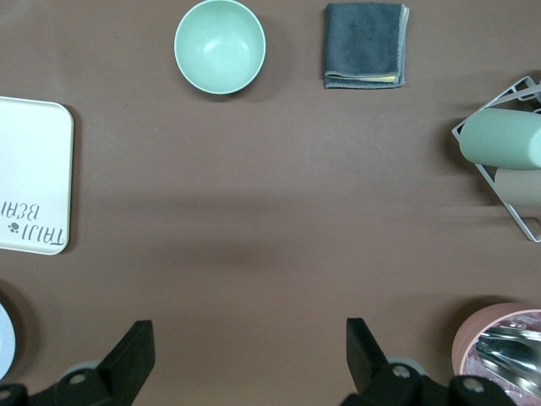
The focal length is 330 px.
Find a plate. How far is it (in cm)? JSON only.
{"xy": [36, 128], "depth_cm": 56.0}
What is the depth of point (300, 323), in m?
0.567
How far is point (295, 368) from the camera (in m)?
0.577
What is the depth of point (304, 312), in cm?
56.5
